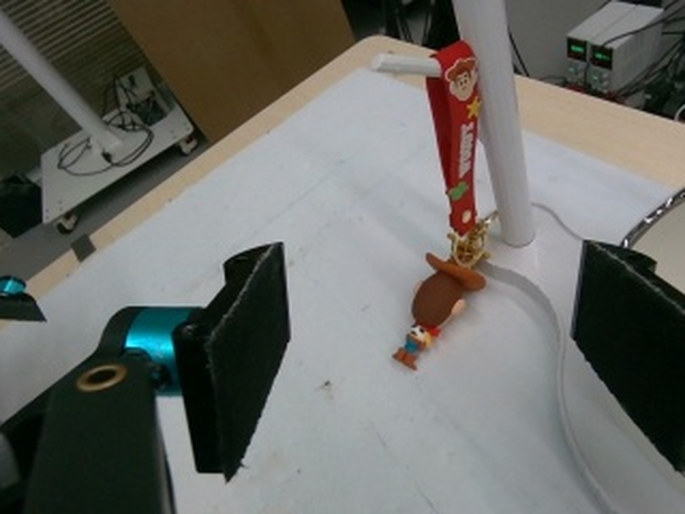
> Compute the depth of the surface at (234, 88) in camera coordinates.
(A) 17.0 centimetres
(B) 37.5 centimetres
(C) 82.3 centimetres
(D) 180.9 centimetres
D
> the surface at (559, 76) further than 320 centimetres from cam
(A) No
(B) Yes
A
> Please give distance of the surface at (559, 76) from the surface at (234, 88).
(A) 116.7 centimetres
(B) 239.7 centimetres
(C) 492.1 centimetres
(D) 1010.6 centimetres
A
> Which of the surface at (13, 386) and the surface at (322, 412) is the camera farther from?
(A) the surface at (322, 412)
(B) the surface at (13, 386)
B
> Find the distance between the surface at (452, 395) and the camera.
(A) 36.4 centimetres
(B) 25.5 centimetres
B
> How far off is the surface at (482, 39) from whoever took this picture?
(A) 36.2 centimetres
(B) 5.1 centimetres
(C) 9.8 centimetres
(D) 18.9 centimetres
D
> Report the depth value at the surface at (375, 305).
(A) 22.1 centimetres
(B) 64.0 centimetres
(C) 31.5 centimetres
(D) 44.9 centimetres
C
